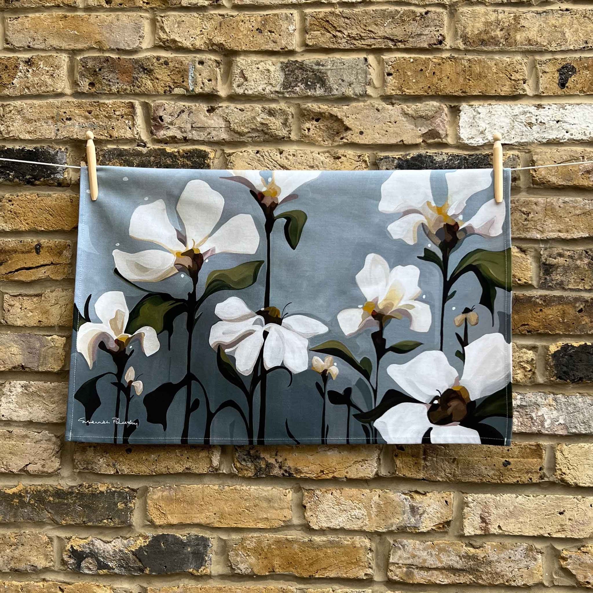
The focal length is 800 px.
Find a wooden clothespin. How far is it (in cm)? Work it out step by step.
Position in the image: (497, 168)
Endpoints: (497, 133), (498, 203)
Size in pixels = √((498 − 497)² + (203 − 133)²) = 70 px
True size ≈ 10.5 cm
Distance = focal length × true size ÷ size in pixels = 800 × 10.5 ÷ 70 = 120.0 cm
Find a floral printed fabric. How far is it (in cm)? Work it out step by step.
Position in the image: (290, 309)
Endpoints: (77, 309), (507, 305)
Size in pixels = √((507 − 77)² + (309 − 305)²) = 430 px
True size ≈ 65.0 cm
Distance = focal length × true size ÷ size in pixels = 800 × 65.0 ÷ 430 = 120.9 cm
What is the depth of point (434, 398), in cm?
120.4
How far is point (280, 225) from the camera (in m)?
1.218
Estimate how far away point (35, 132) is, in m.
1.262
